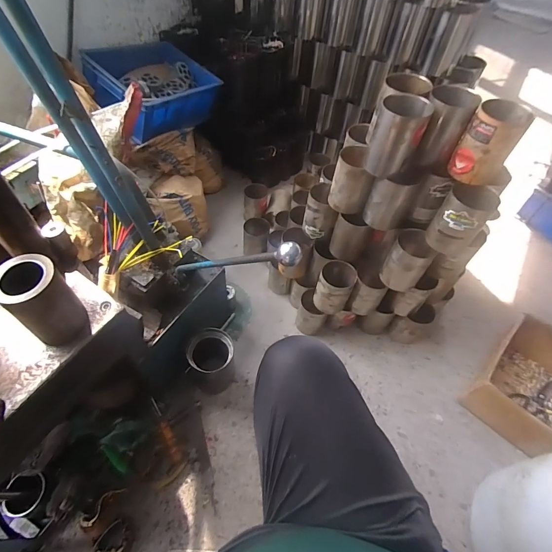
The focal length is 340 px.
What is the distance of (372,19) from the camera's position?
1.118 m

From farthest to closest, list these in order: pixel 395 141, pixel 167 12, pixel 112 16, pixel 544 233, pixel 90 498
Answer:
pixel 544 233 → pixel 167 12 → pixel 112 16 → pixel 90 498 → pixel 395 141

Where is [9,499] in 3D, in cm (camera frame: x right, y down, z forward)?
(-56.3, 46.9, 65.1)

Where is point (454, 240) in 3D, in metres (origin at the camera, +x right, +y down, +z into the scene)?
(0.372, -0.076, 0.764)

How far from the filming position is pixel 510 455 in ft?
3.017

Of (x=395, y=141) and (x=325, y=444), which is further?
(x=395, y=141)

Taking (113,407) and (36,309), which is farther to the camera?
(113,407)

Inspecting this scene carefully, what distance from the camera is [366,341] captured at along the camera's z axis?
40.99 inches

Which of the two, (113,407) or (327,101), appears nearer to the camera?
(113,407)

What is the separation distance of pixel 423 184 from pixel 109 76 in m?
0.952

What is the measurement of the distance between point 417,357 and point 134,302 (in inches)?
32.57

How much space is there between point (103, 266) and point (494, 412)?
1.017 meters

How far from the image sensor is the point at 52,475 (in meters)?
0.724

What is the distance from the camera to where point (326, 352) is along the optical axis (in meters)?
0.526

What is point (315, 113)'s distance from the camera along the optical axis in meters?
1.404

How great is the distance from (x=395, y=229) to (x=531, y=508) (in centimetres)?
58.3

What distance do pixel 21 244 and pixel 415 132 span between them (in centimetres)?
72.6

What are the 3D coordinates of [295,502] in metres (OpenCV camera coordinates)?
(0.024, 0.316, 0.472)

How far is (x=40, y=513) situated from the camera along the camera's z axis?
70.0 cm

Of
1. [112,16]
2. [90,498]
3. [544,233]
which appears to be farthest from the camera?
[544,233]

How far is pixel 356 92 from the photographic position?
4.171ft

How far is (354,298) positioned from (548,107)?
6.371 feet

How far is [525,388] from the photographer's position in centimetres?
100.2
